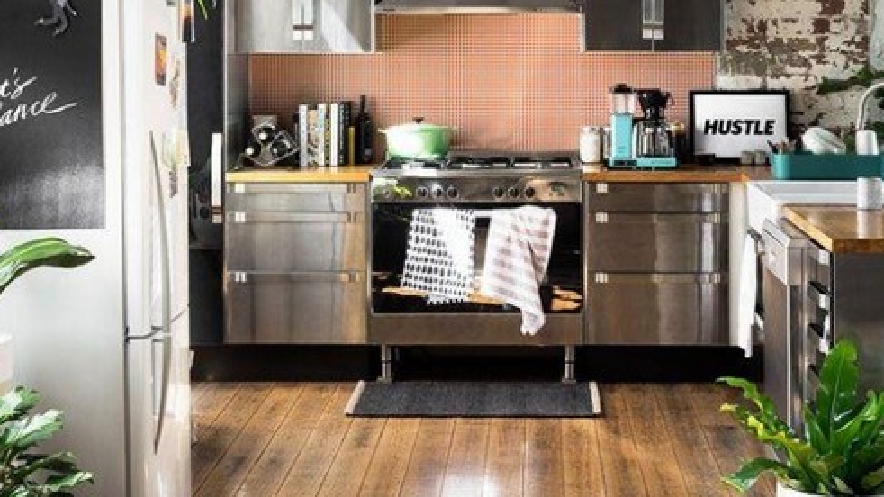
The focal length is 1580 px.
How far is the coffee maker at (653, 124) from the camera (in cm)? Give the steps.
Endpoints: (656, 88), (655, 169)
Real span ≈ 38.5 cm
Span in pixels = √((656 - 655)² + (169 - 88)²) = 81 px
Depth = focal length · real span / span in pixels = 1580 · 38.5 / 81 = 751.0 cm
